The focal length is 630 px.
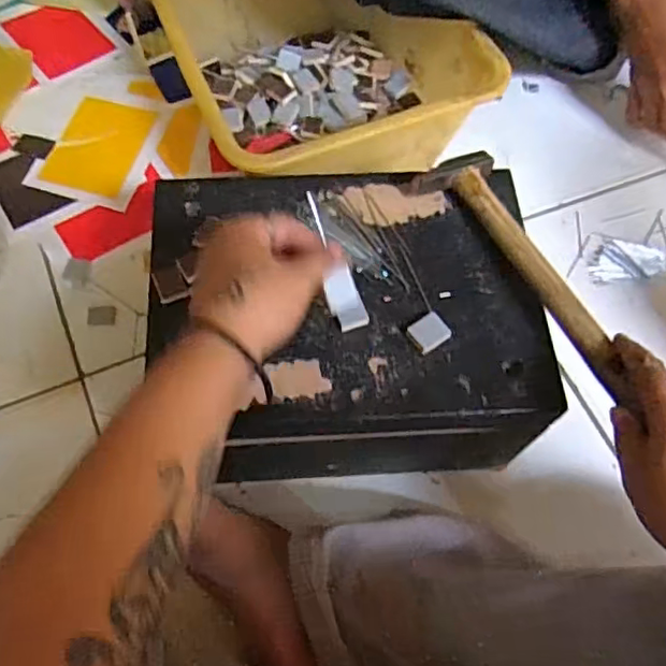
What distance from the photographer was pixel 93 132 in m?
0.674

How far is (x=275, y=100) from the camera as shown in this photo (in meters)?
0.647

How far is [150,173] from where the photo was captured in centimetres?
65.5

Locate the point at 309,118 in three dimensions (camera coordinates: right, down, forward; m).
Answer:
(-0.024, -0.212, 0.637)

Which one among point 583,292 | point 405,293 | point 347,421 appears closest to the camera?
point 347,421

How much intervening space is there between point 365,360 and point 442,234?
0.390ft

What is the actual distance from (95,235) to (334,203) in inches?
10.71

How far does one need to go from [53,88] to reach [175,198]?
13.31 inches

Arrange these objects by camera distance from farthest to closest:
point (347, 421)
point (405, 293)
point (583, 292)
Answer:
point (583, 292), point (405, 293), point (347, 421)

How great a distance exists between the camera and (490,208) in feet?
1.527

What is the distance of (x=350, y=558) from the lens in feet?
1.392

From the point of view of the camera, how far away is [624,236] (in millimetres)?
659

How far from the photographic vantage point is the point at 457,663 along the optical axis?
410 mm

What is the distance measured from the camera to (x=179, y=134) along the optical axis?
666 mm

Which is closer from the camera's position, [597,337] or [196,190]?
[597,337]

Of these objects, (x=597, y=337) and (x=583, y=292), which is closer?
(x=597, y=337)

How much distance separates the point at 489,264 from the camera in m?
0.468

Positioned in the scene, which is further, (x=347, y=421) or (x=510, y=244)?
(x=510, y=244)

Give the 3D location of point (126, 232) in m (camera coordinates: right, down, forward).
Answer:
(-0.206, -0.100, 0.623)

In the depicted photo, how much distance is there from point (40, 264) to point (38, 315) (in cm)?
5.5

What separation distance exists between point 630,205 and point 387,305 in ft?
1.197

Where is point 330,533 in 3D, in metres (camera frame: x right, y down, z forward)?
(-0.002, 0.134, 0.416)

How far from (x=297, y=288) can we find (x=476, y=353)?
16.2 centimetres
